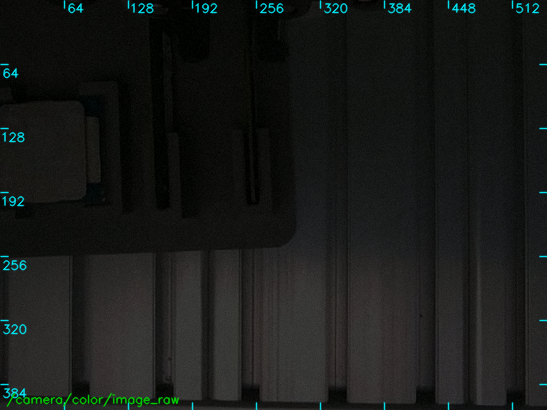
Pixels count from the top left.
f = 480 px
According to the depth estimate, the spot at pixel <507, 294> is 21.8 cm from the camera.
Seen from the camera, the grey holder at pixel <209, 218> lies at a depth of 21.3 cm.
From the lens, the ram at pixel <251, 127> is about 18.5 cm away.
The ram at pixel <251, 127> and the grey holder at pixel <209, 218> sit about 5.0 cm from each other.
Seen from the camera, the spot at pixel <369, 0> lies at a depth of 10.0 cm.
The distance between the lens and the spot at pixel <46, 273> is 22.3 cm.
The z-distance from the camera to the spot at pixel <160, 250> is 21.5 cm.
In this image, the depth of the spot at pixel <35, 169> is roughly 20.1 cm.
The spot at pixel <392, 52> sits 21.6 cm from the camera.
